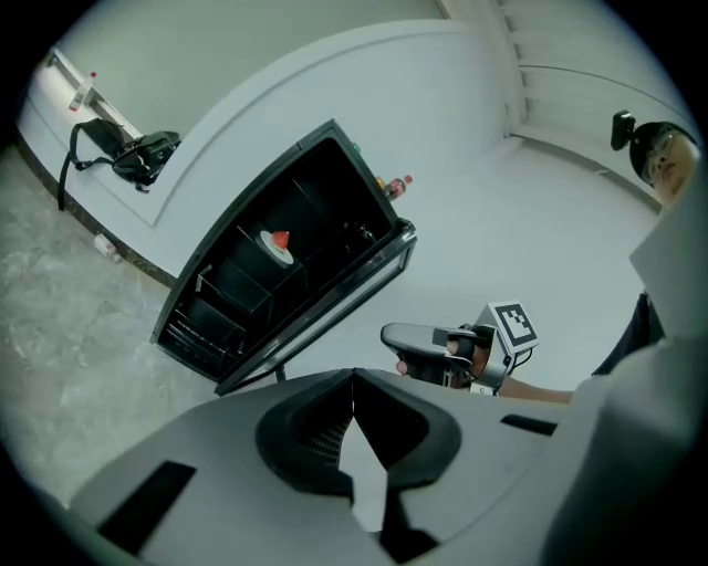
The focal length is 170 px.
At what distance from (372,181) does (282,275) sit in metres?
0.614

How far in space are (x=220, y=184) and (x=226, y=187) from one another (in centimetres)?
2.9

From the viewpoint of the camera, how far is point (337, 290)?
519mm

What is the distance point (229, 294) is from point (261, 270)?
23.2cm

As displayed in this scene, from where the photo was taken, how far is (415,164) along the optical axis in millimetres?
757

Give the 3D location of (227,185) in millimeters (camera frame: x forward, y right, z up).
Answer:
(551, -539, 424)

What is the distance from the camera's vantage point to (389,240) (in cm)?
50.2

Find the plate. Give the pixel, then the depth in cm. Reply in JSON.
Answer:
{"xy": [277, 245], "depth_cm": 55.8}

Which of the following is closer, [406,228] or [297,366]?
[406,228]

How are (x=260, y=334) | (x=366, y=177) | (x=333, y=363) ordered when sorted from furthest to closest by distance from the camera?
(x=333, y=363) → (x=260, y=334) → (x=366, y=177)

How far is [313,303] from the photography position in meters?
0.541

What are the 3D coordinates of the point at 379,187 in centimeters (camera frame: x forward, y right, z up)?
(43.4, 7.4, 27.6)

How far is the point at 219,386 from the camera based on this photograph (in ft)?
2.067

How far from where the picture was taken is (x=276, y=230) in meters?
0.683

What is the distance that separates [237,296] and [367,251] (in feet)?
2.365

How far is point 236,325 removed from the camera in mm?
720

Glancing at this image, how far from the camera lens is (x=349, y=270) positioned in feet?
1.744

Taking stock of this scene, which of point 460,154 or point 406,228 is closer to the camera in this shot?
point 406,228
